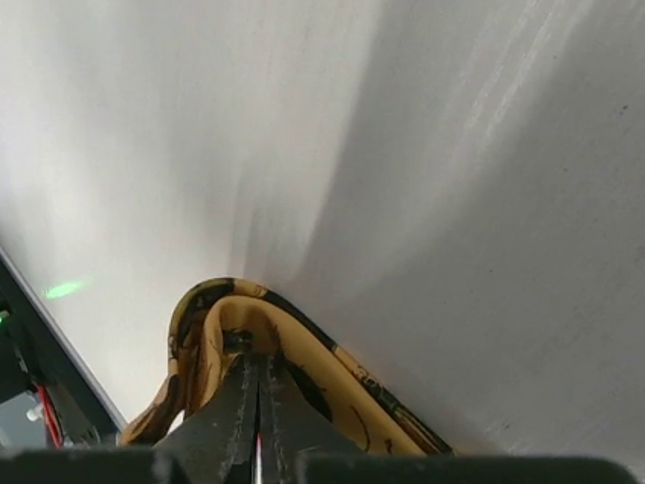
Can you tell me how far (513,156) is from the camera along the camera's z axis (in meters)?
0.098

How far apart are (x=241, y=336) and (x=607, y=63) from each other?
9.7 cm

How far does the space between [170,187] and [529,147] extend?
112 millimetres

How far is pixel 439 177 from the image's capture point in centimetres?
10.9

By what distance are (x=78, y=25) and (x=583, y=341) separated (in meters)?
0.169

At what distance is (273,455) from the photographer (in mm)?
83

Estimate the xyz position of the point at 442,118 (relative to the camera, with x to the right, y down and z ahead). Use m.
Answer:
(0.020, -0.021, 0.105)

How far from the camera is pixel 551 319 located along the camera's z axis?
10.3 centimetres

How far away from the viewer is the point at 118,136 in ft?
0.622

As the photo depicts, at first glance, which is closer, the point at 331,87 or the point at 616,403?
the point at 616,403

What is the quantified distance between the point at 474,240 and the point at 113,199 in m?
0.145

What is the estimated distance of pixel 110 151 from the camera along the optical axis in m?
0.198

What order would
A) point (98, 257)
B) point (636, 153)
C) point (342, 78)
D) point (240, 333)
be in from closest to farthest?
point (636, 153)
point (342, 78)
point (240, 333)
point (98, 257)

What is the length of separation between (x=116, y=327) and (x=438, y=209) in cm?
18.9

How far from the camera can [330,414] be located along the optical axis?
13.2 centimetres

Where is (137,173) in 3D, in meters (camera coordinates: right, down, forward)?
(-0.060, -0.022, 0.189)

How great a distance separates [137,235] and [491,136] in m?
0.141

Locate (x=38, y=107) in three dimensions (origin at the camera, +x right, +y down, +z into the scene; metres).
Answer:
(-0.112, -0.053, 0.229)

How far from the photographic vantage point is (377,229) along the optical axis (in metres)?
0.124

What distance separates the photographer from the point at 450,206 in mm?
110

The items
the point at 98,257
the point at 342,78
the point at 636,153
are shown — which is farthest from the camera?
the point at 98,257

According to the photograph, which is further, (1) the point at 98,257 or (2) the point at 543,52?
(1) the point at 98,257
